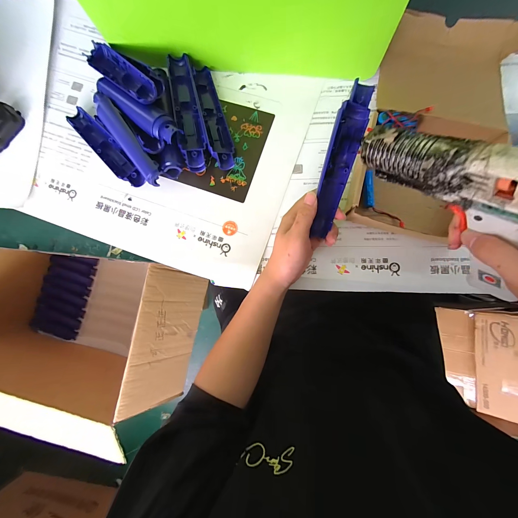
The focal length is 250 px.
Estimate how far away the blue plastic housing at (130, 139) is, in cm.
36.1
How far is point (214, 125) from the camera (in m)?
0.364
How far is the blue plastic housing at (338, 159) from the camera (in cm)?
28.9
